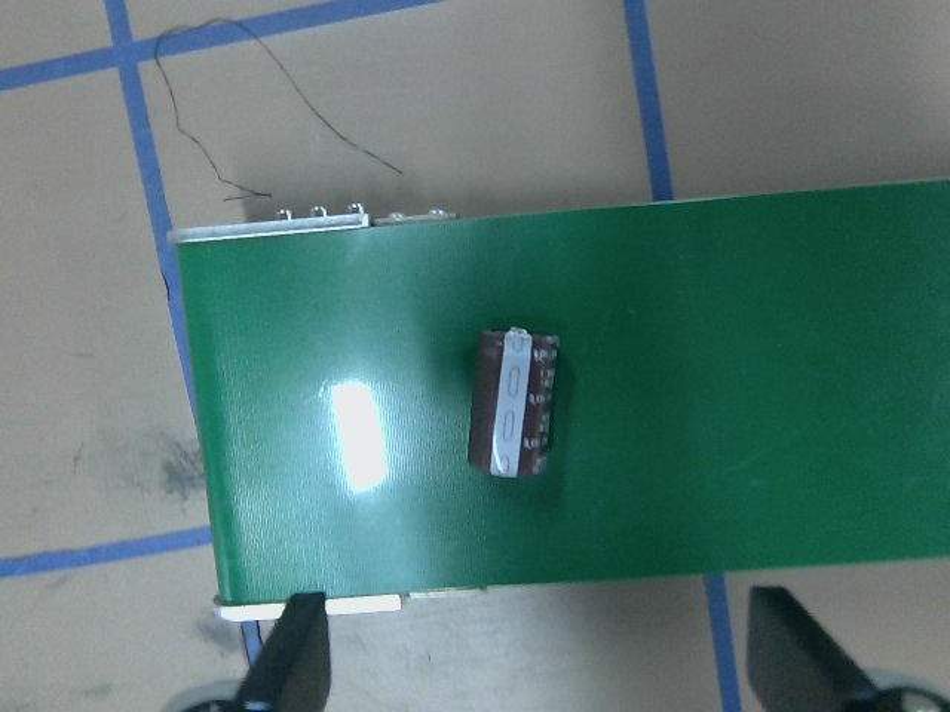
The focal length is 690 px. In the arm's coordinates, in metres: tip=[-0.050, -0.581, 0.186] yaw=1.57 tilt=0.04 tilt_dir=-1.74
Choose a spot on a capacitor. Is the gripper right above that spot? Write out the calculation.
Capacitor: pixel (509, 430)
Where the gripper would land: (521, 473)
Error right in the image ≈ -0.005 m
Error up in the image ≈ 0.021 m
Image right, in the arm's axes = (cos(yaw), sin(yaw)) = (cos(1.57), sin(1.57)) = (0.001, 1.000)
Image up, in the arm's axes = (-sin(yaw), cos(yaw)) = (-1.000, 0.001)
Move = error right * image right + error up * image up = -0.005 * (0.001, 1.000) + 0.021 * (-1.000, 0.001) = (-0.021, -0.005) m
Goal = tip + move = (-0.050, -0.581) + (-0.021, -0.005) = (-0.071, -0.586) m
Length of the move = sqrt((-0.021)^2 + (-0.005)^2) = 0.022 m
Lined up (within 0.02 m)? 0.022 >= 0.02, so no
